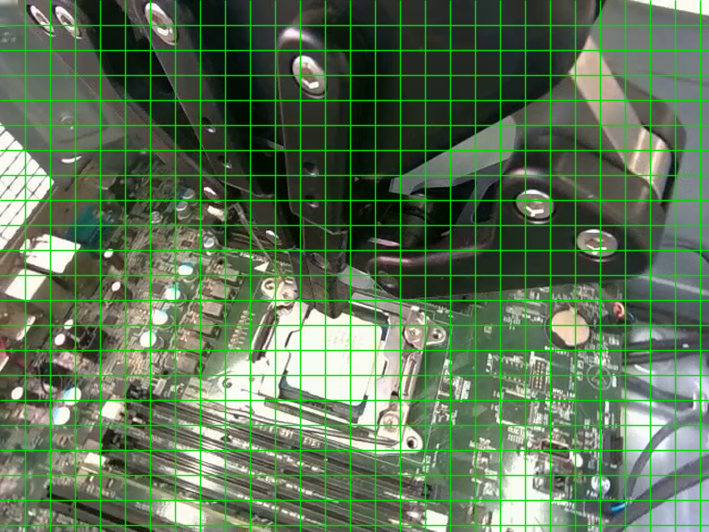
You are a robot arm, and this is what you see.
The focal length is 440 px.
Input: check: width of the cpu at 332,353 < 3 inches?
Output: yep
